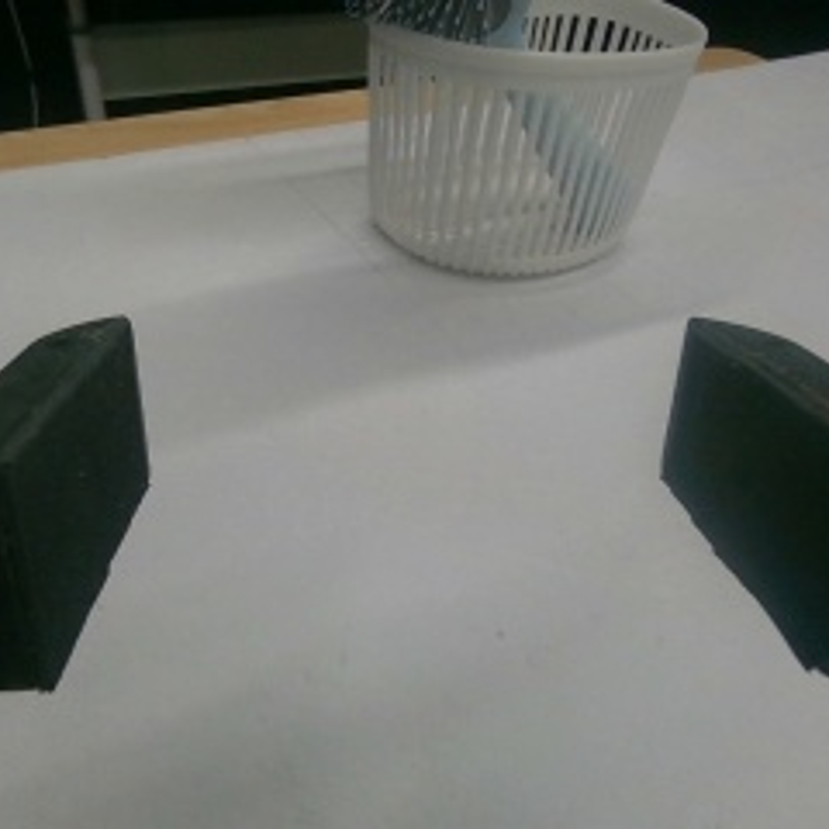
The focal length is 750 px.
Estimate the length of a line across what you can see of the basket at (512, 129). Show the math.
Actual size ≈ 11.9 cm
Opposite edges: (371, 138), (661, 138)
Apparent size = 661 - 371 = 290 px
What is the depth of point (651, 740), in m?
0.18
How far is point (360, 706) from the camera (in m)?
0.18
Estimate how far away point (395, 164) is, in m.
0.31
